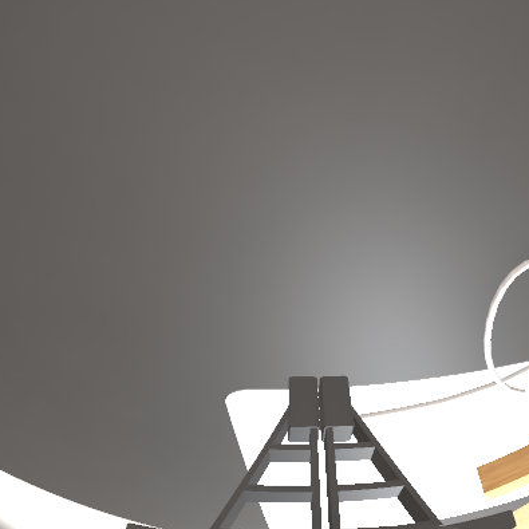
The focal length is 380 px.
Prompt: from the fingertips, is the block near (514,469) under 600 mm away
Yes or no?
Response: yes

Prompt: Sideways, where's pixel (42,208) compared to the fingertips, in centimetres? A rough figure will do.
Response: left 14

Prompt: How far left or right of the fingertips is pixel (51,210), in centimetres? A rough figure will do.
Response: left 14

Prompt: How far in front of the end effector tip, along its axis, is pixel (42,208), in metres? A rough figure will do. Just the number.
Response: 0.07

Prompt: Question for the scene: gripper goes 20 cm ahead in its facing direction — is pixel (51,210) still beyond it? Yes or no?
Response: no

